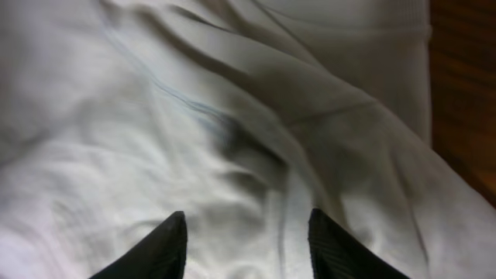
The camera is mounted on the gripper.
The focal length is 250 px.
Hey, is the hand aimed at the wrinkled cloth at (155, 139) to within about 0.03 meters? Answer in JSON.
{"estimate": false}
